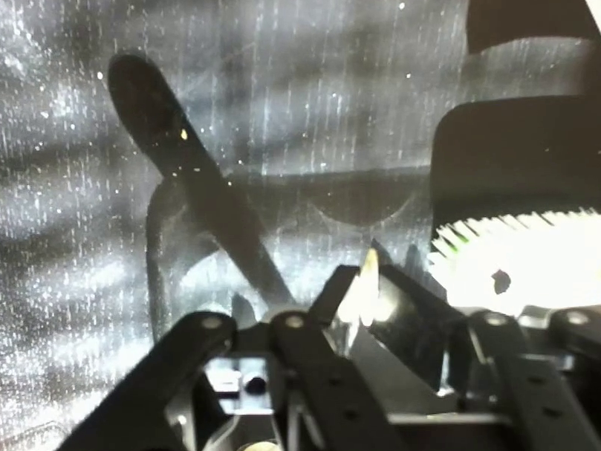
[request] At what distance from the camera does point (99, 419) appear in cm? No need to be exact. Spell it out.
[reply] nine centimetres
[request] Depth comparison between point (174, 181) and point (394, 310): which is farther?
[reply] point (174, 181)
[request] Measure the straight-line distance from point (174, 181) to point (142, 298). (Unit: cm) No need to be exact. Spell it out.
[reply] six centimetres
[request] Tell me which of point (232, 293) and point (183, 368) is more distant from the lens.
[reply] point (232, 293)
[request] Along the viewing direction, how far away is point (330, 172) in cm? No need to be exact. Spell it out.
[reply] twenty-three centimetres
